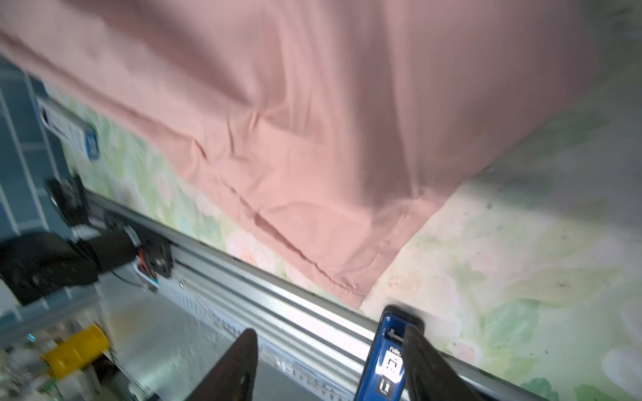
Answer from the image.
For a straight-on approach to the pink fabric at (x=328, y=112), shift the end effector 0.004m to the right and 0.073m up.
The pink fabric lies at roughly 0.149m from the camera.
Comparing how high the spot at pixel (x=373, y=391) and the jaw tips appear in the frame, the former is lower.
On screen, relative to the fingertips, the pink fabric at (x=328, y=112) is higher.
